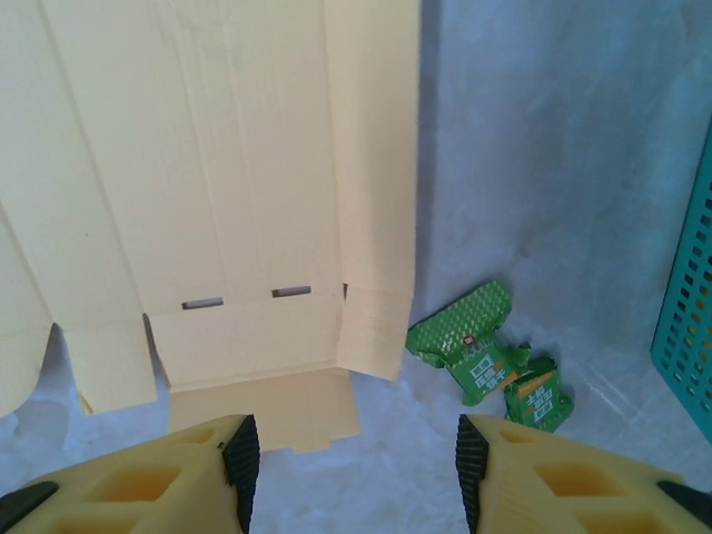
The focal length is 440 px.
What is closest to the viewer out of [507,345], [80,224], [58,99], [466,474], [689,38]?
[466,474]

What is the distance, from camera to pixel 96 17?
0.159m

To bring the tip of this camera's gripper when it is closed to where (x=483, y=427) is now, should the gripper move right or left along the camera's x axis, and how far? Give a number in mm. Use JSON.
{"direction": "right", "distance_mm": 23}

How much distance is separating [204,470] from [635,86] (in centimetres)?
26.9

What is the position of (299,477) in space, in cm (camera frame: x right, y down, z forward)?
(-4.0, 14.5, 30.6)

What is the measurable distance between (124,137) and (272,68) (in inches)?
2.67

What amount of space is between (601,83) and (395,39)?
0.115 meters

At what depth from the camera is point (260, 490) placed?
0.304 metres

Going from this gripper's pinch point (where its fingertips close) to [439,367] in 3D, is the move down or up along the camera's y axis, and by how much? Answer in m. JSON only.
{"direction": "down", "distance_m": 0.026}

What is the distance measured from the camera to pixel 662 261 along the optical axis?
29.8 cm

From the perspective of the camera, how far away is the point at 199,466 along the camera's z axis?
0.223ft

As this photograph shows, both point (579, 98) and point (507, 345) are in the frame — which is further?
point (507, 345)

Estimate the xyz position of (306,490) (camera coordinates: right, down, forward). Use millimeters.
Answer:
(-36, 157, 313)

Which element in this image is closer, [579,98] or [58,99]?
[58,99]

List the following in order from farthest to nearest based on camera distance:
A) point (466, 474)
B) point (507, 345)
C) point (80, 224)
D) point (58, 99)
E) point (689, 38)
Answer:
point (507, 345)
point (689, 38)
point (80, 224)
point (58, 99)
point (466, 474)

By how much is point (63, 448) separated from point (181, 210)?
0.158 meters

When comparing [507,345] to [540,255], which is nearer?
[540,255]

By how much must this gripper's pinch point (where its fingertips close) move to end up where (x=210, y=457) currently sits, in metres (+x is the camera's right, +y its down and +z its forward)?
(-0.024, -0.005, -0.023)

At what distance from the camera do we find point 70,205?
187mm

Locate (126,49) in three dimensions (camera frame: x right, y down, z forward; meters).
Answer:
(-0.088, -0.085, 0.166)

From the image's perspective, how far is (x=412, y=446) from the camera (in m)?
0.321

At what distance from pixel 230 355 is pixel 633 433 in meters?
0.370

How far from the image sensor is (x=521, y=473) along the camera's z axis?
65 mm

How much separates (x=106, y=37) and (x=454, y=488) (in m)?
0.377

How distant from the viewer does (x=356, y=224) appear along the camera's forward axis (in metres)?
0.225

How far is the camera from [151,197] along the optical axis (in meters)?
0.194

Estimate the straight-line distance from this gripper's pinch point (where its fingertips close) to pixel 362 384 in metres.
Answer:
0.190
